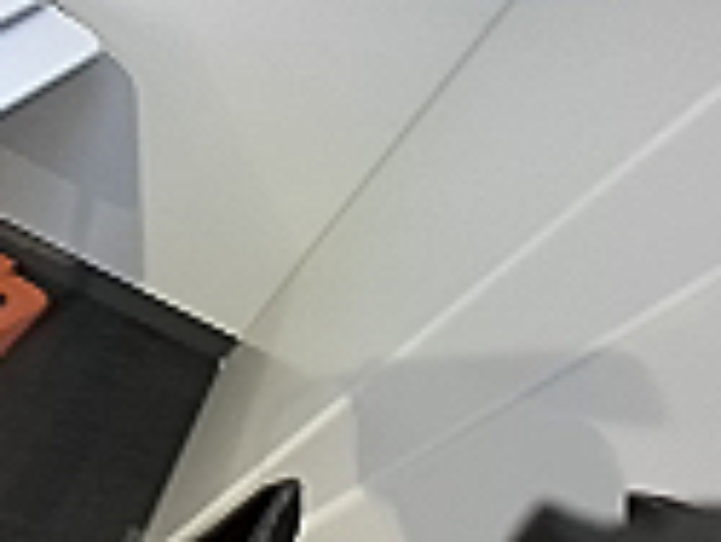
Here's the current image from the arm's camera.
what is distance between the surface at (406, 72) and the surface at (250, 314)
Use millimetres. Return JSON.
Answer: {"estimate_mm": 640}
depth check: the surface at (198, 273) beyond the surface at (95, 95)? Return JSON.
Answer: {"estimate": true}
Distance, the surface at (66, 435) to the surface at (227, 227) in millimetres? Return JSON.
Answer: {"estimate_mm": 512}
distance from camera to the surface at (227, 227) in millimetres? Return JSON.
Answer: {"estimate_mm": 1031}
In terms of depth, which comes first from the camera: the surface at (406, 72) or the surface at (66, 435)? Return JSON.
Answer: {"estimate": "surface at (406, 72)"}
